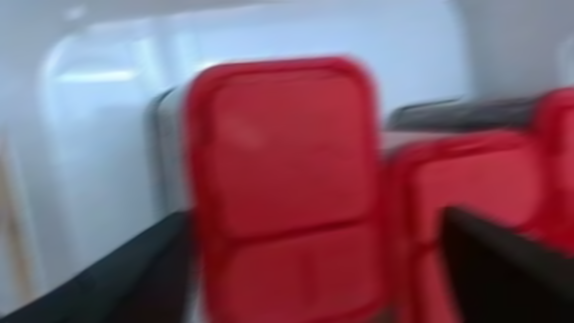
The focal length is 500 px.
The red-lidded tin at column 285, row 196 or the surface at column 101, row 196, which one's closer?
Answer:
the red-lidded tin at column 285, row 196
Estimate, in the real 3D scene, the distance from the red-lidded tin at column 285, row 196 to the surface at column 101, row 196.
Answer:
approximately 9.8cm
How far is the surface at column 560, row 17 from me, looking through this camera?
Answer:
approximately 17.5cm
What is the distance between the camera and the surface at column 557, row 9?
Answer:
approximately 17.4cm
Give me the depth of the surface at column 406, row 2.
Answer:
approximately 20.5cm
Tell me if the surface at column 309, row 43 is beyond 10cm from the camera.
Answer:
yes
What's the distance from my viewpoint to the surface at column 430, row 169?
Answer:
approximately 12.4cm
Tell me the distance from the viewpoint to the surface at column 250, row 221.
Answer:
approximately 10.6cm
